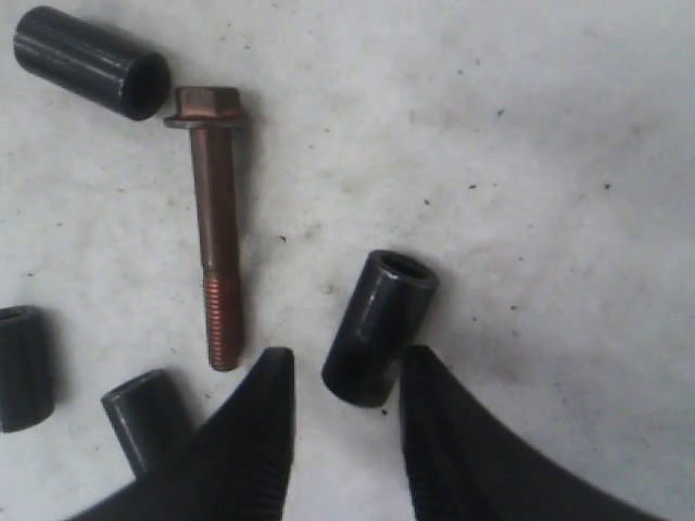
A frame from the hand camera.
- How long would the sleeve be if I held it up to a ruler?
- Approximately 3.7 centimetres.
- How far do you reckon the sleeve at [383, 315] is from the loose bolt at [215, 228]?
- It's about 4.7 centimetres.
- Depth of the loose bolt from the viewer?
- Approximately 13.1 centimetres.
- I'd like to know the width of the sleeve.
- Close to 1.7 centimetres.
